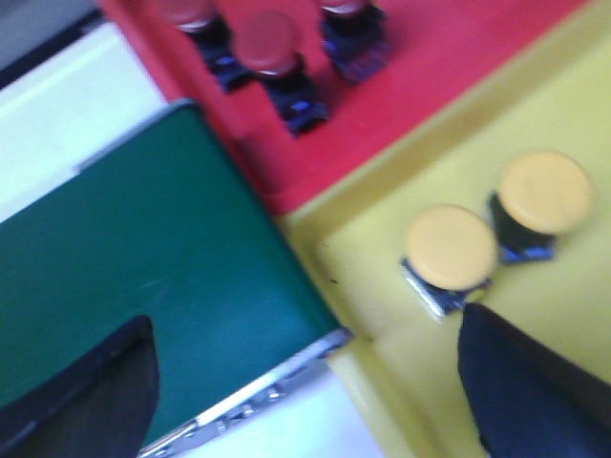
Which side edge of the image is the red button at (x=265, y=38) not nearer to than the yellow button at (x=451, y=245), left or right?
right
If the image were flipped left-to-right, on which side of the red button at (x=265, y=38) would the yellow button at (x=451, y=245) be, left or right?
left
